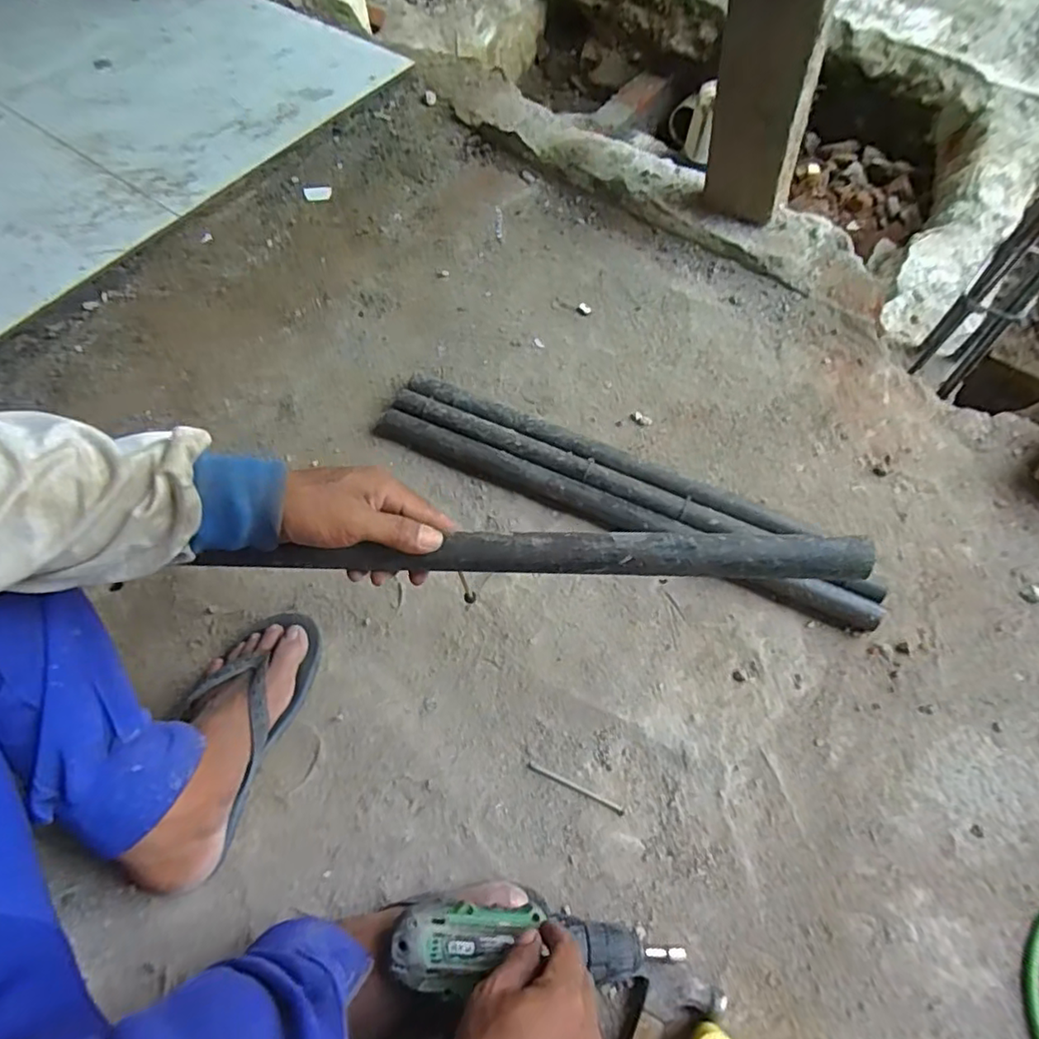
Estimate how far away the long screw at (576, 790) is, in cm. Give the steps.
Opposite edges: (526, 763), (625, 813)
Real size ~ 10.6 cm
Size in the image = sqrt((625 - 526)**2 + (813 - 763)**2) = 111 px
Focal length ~ 610 px
Distance from the camera = focal length * real size / size in the image = 610 * 10.6 / 111 = 58.3 cm
